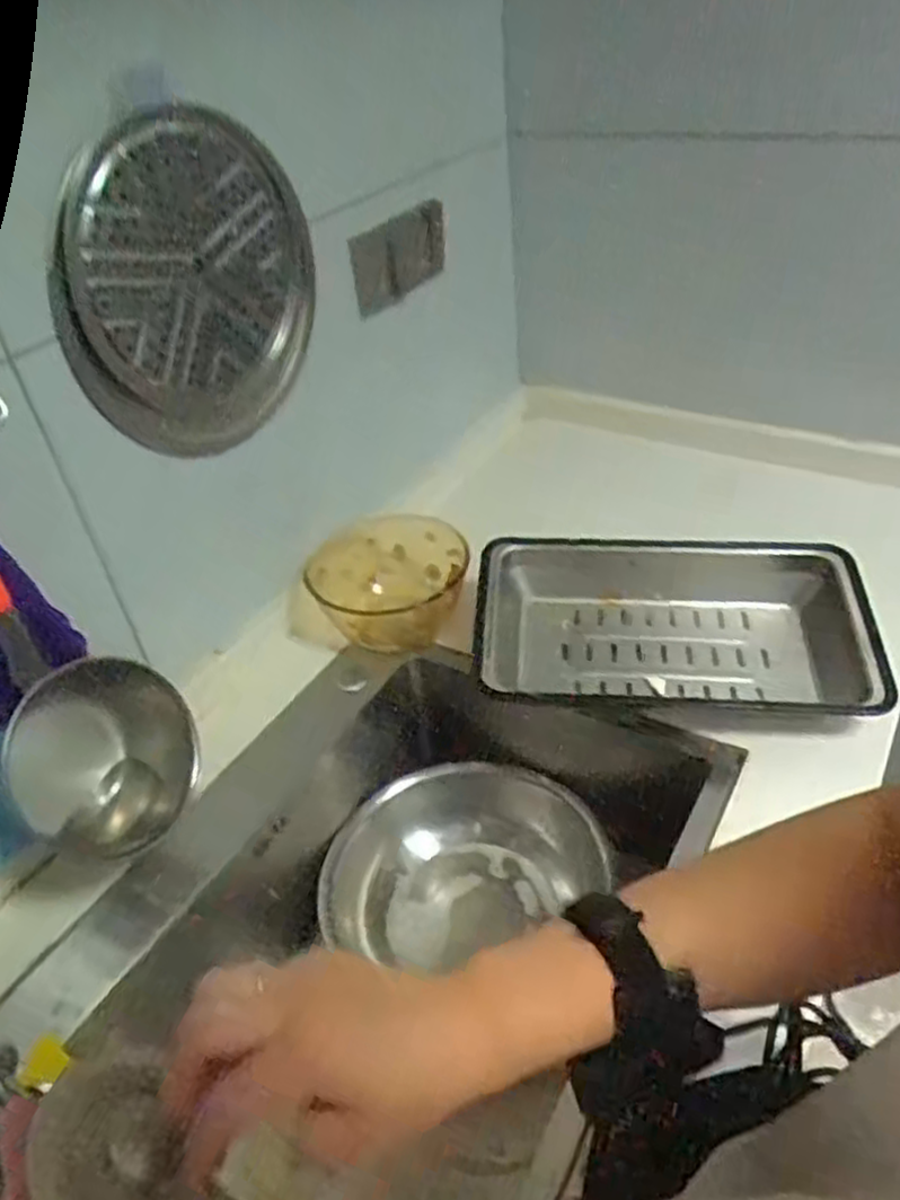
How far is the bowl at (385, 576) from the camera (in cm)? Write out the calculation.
Edge pixels: (301, 578), (465, 578)
Actual size ≈ 18.1 cm
Size in the image = 465 - 301 = 164 px
Focal length ≈ 820 px
Depth = focal length · actual size / size in the image = 820 · 18.1 / 164 = 90.5 cm
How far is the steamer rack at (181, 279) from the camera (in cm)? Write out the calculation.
Edge pixels: (181, 100), (181, 458)
Actual size ≈ 30.1 cm
Size in the image = 458 - 100 = 358 px
Depth = focal length · actual size / size in the image = 820 · 30.1 / 358 = 68.9 cm
